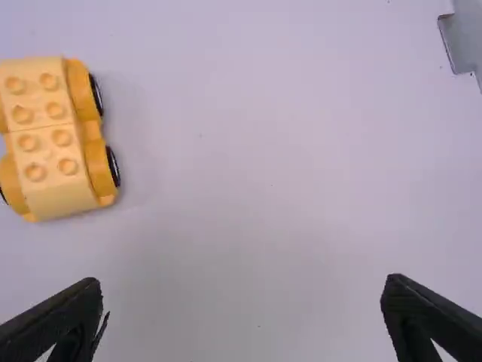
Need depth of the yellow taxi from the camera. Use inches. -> 6.2 in
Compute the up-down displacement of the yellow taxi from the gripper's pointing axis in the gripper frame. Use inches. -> 0.9 in up
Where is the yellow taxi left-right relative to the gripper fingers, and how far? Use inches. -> 4.0 in to the left
